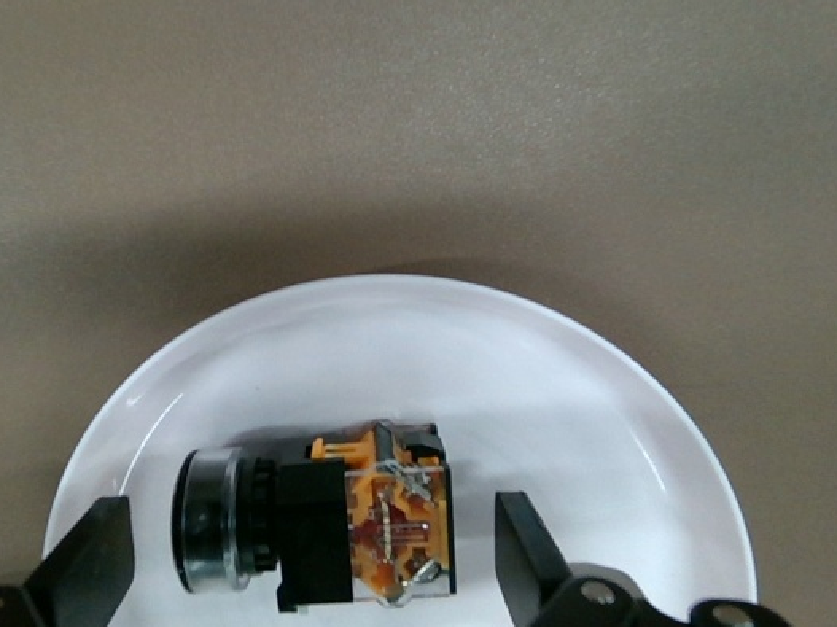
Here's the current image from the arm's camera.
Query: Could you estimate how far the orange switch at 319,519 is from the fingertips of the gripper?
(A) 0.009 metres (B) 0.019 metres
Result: (B) 0.019 metres
